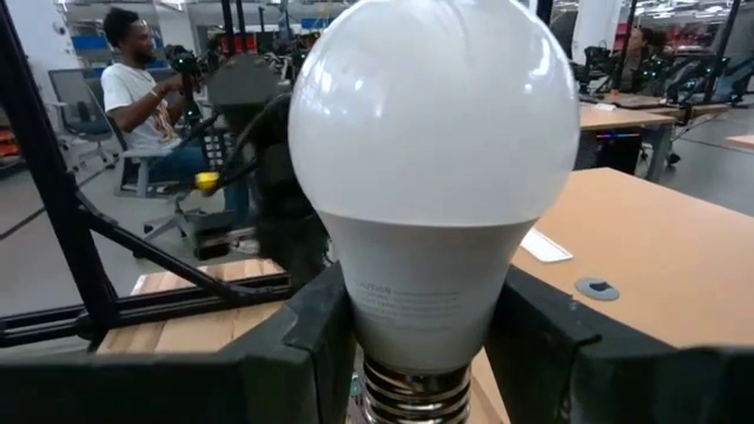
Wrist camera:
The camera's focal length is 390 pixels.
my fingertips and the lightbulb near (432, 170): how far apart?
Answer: 2.1 in
